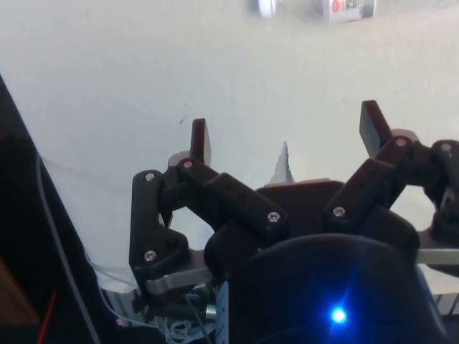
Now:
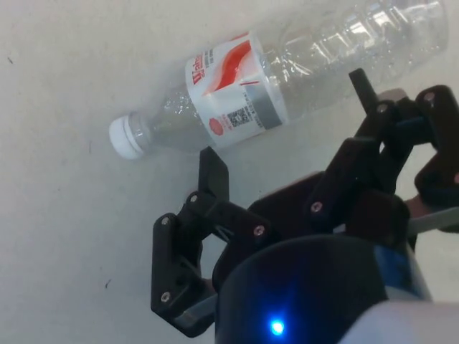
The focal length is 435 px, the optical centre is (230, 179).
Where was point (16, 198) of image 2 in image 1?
[155, 30]
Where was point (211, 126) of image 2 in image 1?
[333, 4]
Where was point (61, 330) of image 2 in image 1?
[129, 152]
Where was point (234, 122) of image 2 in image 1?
[347, 5]
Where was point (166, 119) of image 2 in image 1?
out of view
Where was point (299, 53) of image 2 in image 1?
out of view
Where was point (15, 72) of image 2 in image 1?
out of view
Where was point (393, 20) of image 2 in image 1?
out of view
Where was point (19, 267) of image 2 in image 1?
[127, 88]
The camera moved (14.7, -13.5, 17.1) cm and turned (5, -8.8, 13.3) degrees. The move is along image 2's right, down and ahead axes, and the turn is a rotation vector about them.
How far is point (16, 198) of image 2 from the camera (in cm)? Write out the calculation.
Same point in image 1: (155, 30)
Lens distortion: small
Without the rotation = (155, 30) rotated by (-5, 8.8, -13.3) degrees = (197, 86)
Disparity in x = 197 - 16 = 181 px
Pixels from centre = 197 - 230 = -33 px
Depth = (focal length * move right - pixels from centre * move ahead) / disparity = (435 * 14.7 - (-33) * 17.1) / 181 = (6394.5 - (-564.3)) / 181 = 6958.8 / 181 = 38.4 cm
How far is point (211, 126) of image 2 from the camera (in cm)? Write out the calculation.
Same point in image 1: (333, 4)
Lens distortion: small
Without the rotation = (333, 4) rotated by (-5, 8.8, -13.3) degrees = (361, 14)
Disparity in x = 361 - 211 = 150 px
Pixels from centre = 361 - 230 = 131 px
Depth = (focal length * move right - pixels from centre * move ahead) / disparity = (435 * 14.7 - 131 * 17.1) / 150 = (6394.5 - 2240.1) / 150 = 4154.4 / 150 = 27.7 cm
